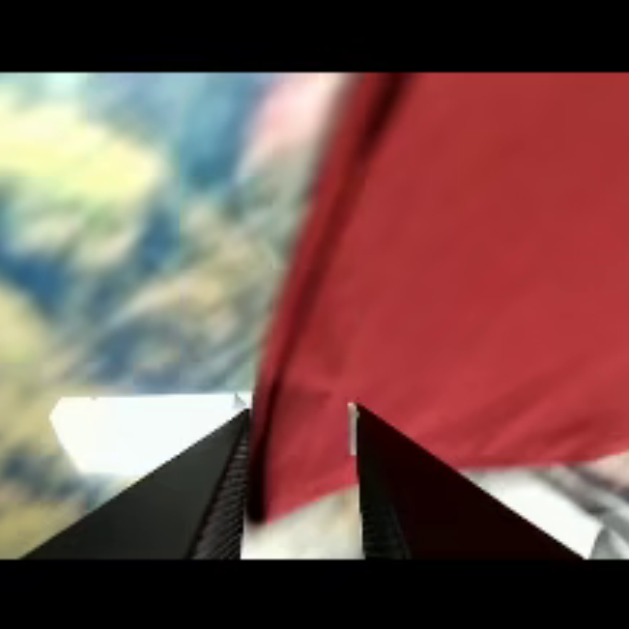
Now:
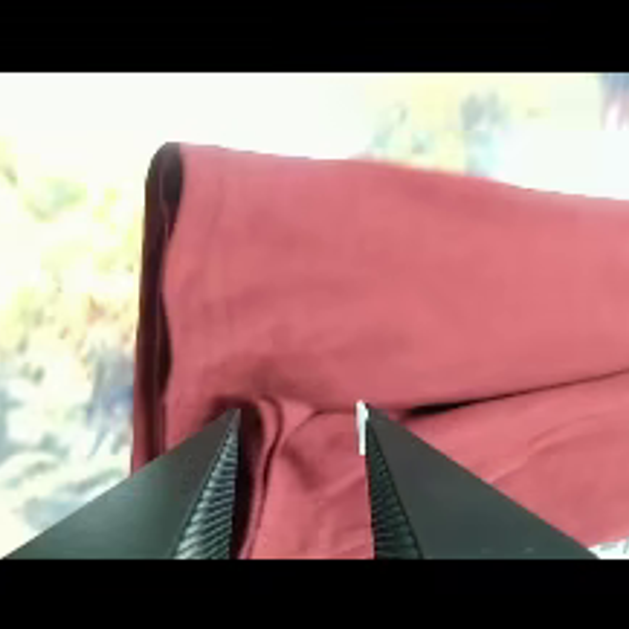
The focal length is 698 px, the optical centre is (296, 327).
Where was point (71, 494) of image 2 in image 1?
out of view
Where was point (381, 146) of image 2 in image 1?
out of view
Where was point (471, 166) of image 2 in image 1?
out of view
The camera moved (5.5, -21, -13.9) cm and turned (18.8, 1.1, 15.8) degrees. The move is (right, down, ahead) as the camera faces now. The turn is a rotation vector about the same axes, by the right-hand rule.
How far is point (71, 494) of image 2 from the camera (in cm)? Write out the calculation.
Match in image 1: out of view, so can't triangulate
Depth by eye ≈ 23.9 cm
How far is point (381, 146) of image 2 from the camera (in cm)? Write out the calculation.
Match in image 1: out of view, so can't triangulate
Depth by eye ≈ 28.2 cm
